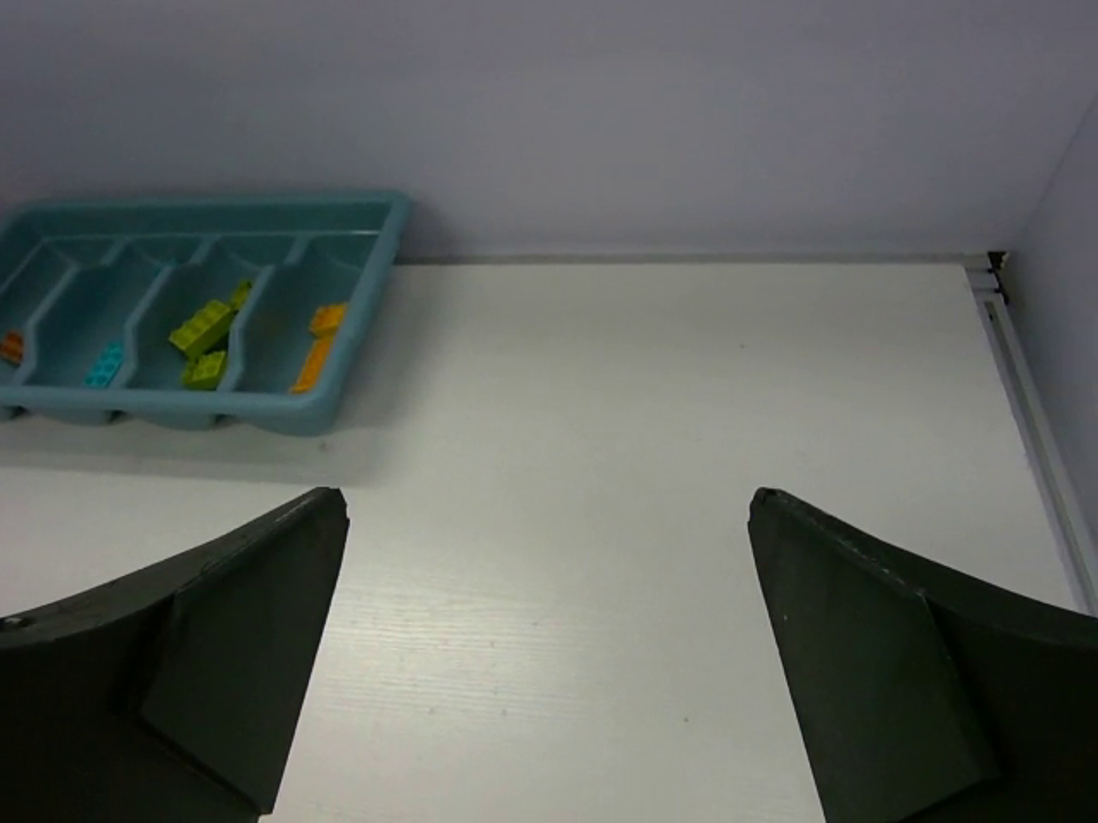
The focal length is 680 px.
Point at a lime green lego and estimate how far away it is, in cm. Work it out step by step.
Location: (211, 321)
Edges: (180, 349), (230, 309)
Size in the image = √((230 − 180)² + (349 − 309)²) = 64 px
Actual size ≈ 6.4 cm
Depth = focal length × actual size / size in the image = 680 × 6.4 / 64 = 68.0 cm
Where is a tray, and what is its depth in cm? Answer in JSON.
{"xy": [105, 275], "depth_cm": 78.3}
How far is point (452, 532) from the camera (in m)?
0.572
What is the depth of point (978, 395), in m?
0.585
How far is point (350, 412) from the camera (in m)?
0.667
